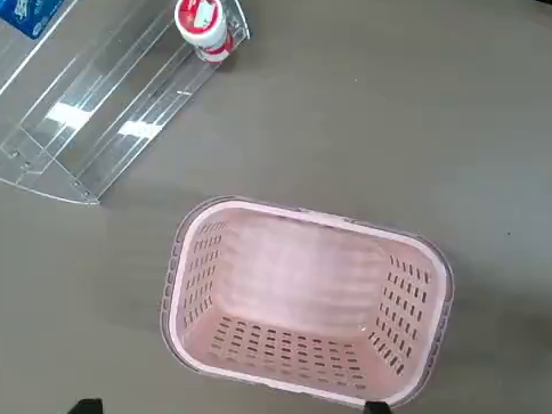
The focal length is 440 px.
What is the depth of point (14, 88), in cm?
61.4
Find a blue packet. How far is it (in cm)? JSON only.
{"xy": [25, 6], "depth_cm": 38.0}
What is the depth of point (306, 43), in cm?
59.3
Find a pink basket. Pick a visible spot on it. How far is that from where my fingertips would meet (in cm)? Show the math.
Where the fingertips would meet: at (236, 407), depth ≈ 15.6 cm
Pink basket: at (324, 306), depth ≈ 64.6 cm
Ahead = object depth - fingertip depth = 64.6 - 15.6 = 49.0 cm
Right of the fingertips ≈ 10.3 cm
Down from the fingertips ≈ 1.1 cm
Distance = sqrt(ahead^2 + right^2 + down^2) = sqrt(49.0^2 + 10.3^2 + 1.1^2) = 50.1 cm
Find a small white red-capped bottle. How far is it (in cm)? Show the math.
Pixel: (201, 18)
Edge pixels: (182, 37), (225, 15)
Apparent span = sqrt((225 - 182)^2 + (37 - 15)^2) = 48 px
Physical span ≈ 5.2 cm
Depth = focal length * physical span / apparent span = 440 * 5.2 / 48 = 47.7 cm
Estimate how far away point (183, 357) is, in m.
0.486
